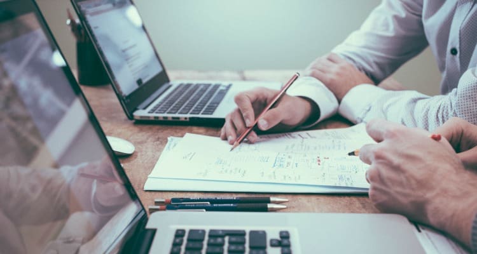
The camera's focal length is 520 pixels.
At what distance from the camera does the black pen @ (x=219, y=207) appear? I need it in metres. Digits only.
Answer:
0.50
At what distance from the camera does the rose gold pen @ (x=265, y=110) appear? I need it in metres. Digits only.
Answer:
0.66
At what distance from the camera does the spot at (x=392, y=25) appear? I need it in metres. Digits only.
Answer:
0.86
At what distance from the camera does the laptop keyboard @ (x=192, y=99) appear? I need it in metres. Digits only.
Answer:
0.78
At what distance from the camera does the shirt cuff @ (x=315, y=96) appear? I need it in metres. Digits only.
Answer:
0.72
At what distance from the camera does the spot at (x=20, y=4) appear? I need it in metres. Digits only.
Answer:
0.41
